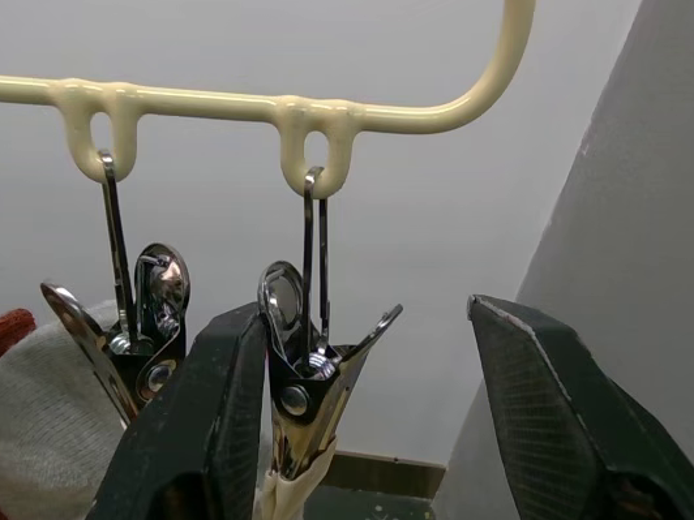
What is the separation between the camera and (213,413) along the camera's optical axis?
0.07 m

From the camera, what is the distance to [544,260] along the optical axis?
2.071 ft

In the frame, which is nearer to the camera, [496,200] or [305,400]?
[305,400]

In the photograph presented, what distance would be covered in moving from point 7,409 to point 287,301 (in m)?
0.08

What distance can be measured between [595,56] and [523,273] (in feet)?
0.87

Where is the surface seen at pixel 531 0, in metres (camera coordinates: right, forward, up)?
(0.032, 0.090, 0.046)

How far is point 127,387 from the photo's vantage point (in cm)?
10.1

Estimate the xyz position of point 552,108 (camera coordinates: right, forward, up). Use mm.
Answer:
(228, 574, 168)

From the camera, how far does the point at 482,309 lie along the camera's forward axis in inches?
4.11

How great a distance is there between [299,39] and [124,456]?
20.80 inches

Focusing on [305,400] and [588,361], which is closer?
[588,361]

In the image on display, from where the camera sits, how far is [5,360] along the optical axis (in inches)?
4.74

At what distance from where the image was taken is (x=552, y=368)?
0.243 feet

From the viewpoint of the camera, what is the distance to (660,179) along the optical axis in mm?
476

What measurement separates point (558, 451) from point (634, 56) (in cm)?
58.4

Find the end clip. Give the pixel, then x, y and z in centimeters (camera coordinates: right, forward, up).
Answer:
(300,392), at (-1.0, 10.4, -2.7)

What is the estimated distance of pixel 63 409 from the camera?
0.408ft

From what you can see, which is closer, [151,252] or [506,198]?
[151,252]
